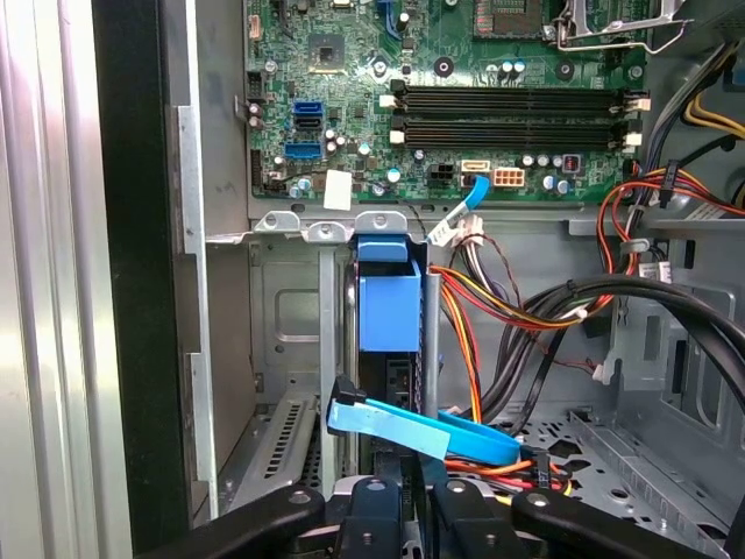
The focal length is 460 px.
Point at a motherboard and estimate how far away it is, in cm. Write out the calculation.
Pixel: (414, 98)
Edge pixels: (246, 101), (647, 101)
Size in pixels = 647 - 246 = 401 px
Physical size ~ 24.6 cm
Distance from the camera = focal length * physical size / size in pixels = 460 * 24.6 / 401 = 28.2 cm
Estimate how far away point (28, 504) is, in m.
0.34
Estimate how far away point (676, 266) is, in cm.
26.4
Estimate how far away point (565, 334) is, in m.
0.33
